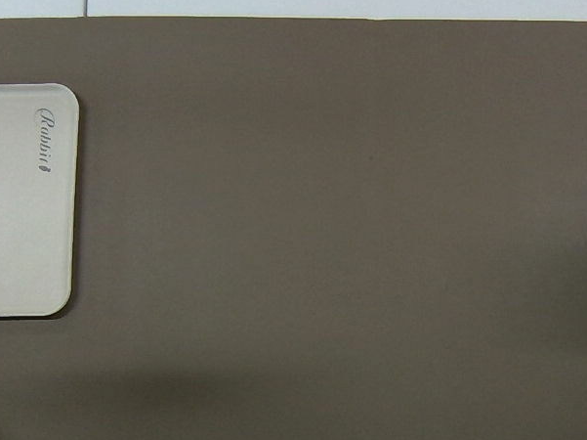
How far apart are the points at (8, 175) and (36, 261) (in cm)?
12.4
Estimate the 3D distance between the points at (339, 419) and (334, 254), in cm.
21.1
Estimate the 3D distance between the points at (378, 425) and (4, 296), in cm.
50.3
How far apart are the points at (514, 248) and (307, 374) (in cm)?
31.2
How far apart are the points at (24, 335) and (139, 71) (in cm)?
37.5
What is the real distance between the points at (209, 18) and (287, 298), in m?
0.393
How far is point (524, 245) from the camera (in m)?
0.870
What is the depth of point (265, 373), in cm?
84.8
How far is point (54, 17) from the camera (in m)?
0.901
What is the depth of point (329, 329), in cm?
85.5
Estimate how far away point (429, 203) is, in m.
0.876
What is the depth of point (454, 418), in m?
0.842
